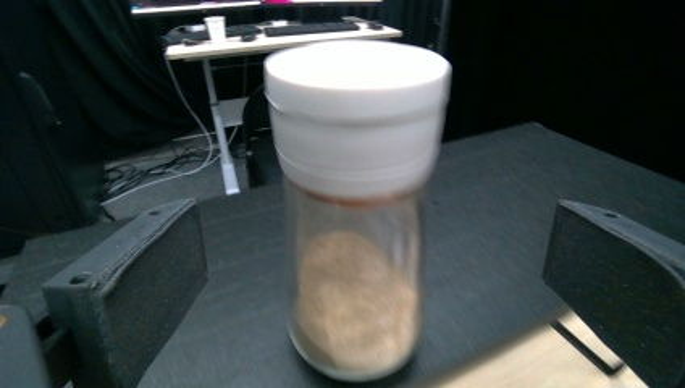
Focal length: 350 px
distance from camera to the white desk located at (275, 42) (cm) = 173.2
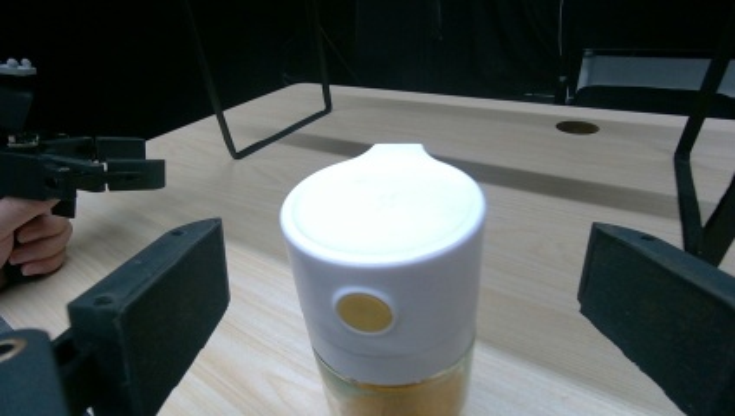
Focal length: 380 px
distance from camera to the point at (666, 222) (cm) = 36.8
